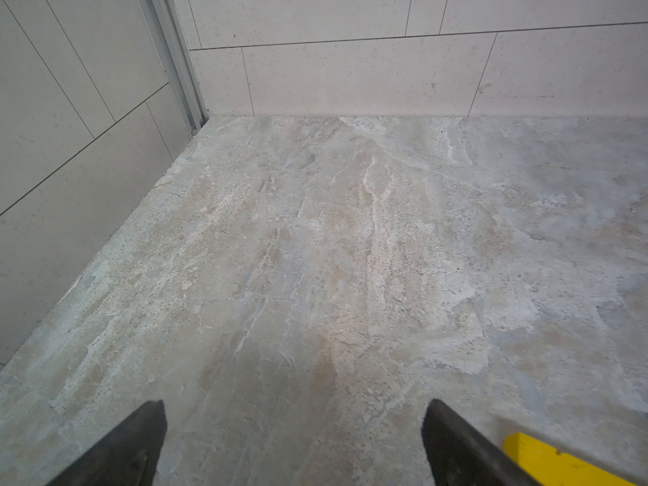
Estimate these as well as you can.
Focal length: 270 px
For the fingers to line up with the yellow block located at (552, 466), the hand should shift 0.113 meters to the right.
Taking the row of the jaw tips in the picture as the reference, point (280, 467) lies below it.
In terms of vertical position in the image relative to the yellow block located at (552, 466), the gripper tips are further up.
